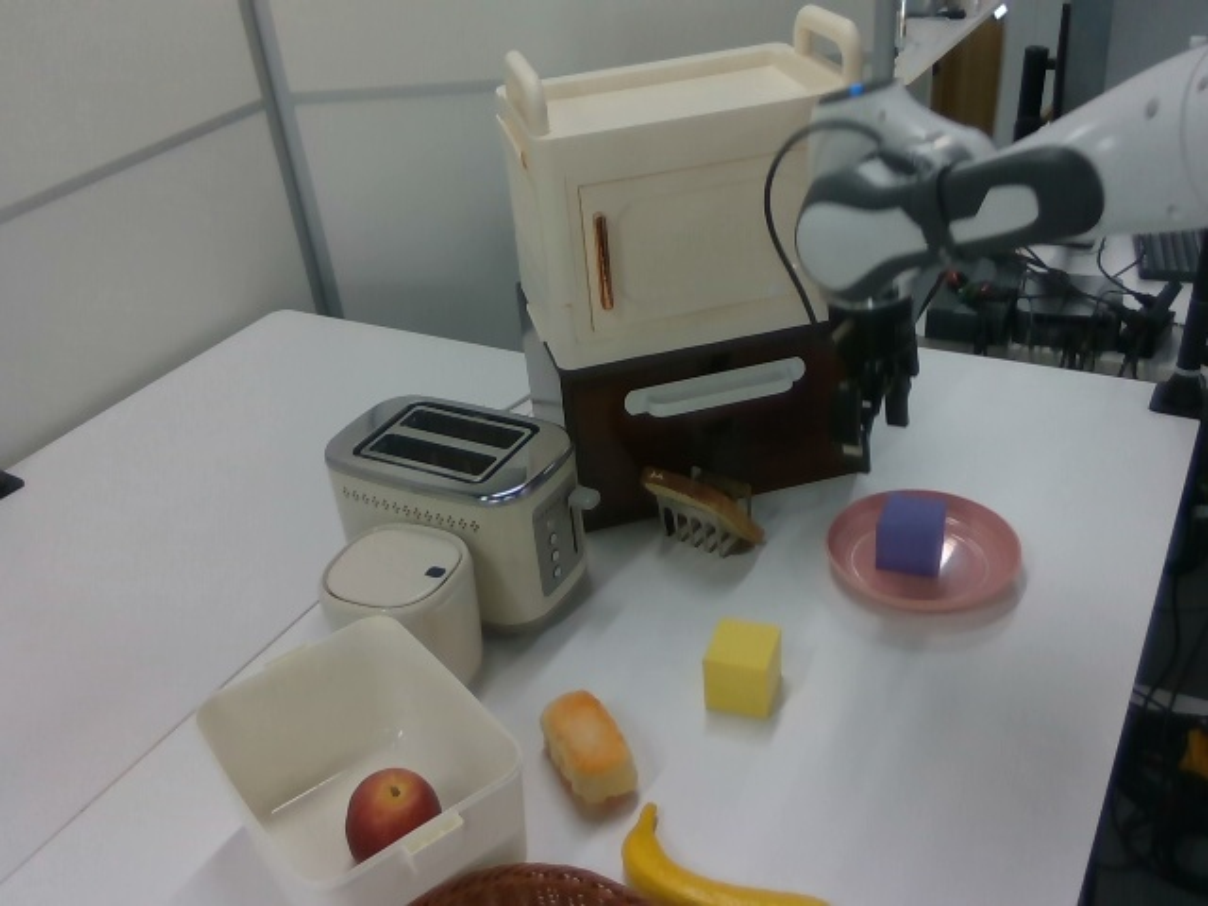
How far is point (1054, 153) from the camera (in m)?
0.72
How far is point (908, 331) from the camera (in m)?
1.04
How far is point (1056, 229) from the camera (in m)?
0.73
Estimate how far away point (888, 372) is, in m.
1.06
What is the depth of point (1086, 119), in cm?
71.5
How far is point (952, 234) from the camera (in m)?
0.79
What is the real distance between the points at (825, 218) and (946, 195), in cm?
10.4
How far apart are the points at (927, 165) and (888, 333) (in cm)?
19.2
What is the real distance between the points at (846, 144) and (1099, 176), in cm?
26.8
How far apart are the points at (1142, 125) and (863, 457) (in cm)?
44.9
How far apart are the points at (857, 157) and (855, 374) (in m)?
0.20
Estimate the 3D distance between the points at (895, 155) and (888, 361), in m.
0.25
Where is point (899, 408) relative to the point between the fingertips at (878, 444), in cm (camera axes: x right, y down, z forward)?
2.5, -3.6, 1.8
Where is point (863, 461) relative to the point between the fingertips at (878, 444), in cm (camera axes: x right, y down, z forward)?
-2.5, 1.6, -4.3
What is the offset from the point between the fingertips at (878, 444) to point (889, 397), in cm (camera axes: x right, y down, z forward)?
1.5, -4.7, 1.7
